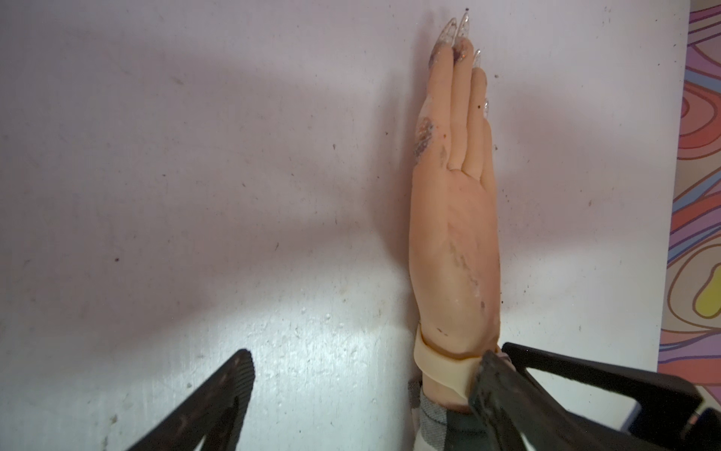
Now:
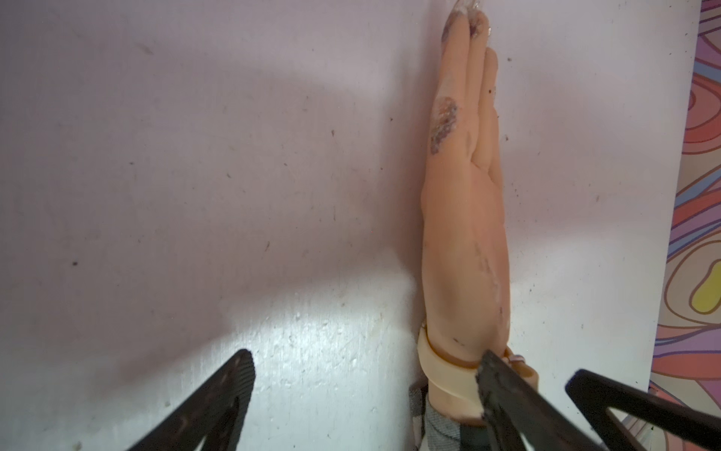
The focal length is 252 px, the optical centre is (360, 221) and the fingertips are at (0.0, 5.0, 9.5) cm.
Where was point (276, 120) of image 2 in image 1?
[284, 136]
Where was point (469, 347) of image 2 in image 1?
[453, 338]
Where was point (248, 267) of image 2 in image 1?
[260, 264]
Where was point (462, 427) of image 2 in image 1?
[448, 412]
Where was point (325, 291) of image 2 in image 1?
[327, 288]
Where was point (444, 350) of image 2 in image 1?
[434, 342]
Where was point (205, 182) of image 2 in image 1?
[224, 190]
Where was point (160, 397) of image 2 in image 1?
[183, 379]
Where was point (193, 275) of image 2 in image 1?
[213, 271]
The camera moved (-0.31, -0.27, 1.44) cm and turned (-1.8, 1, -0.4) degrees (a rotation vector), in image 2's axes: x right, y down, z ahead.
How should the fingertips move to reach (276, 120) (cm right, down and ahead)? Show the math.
Match in image 1: (284, 136)
Lens distortion: small
With the camera's turn undone = (284, 136) rotated by (1.8, -1, 0.4) degrees = (279, 126)
Disparity in y = 126 - 120 = 6 px, too small to triangulate
Depth ≈ 10.7 cm
Right of the camera ≈ -3.6 cm
Down from the camera ≈ -4.0 cm
From the fingertips = (right, down, depth) - fingertips = (-3.6, -4.0, 10.7) - (0.0, 5.0, 9.5) = (-3.6, -9.0, 1.2) cm
Would closing now pinch that exact spot? no
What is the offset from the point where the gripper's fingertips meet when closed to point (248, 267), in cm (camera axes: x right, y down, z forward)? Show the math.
Match in image 1: (260, 264)
Lens distortion: small, but non-square pixels can throw off triangulation
Depth ≈ 10.9 cm
Right of the camera ≈ -4.8 cm
Down from the camera ≈ 1.8 cm
From the fingertips = (right, down, depth) - fingertips = (-4.8, 1.8, 10.9) - (0.0, 5.0, 9.5) = (-4.8, -3.2, 1.4) cm
Would closing now pinch that exact spot? no
